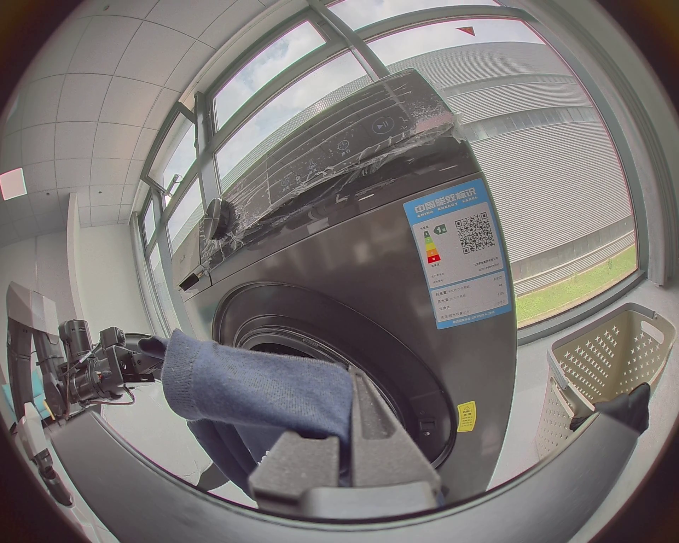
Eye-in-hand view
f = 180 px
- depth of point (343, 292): 17.5 cm
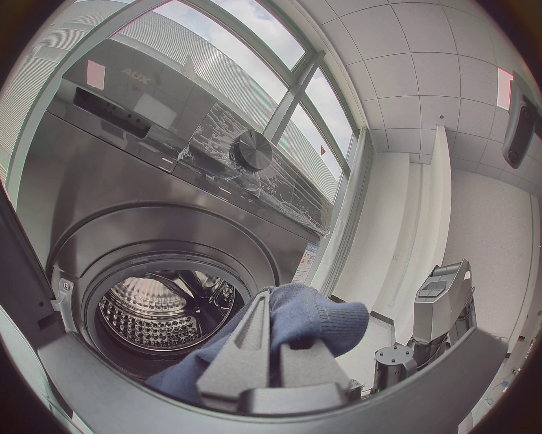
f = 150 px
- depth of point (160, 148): 13.0 cm
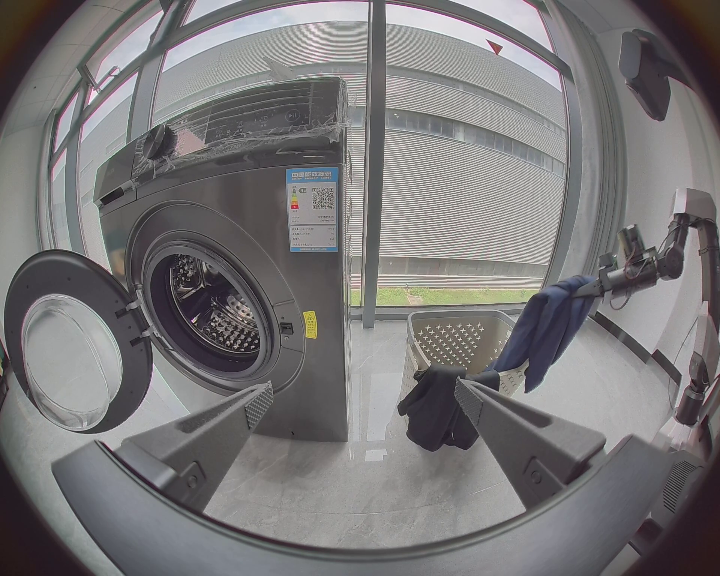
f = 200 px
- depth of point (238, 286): 28.2 cm
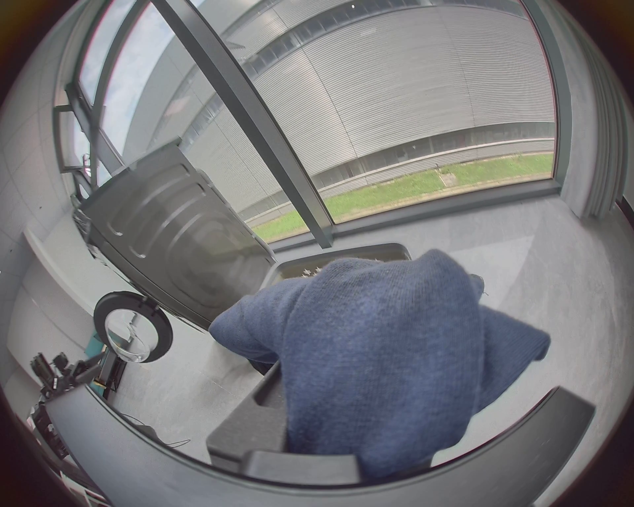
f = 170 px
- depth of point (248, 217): 115.1 cm
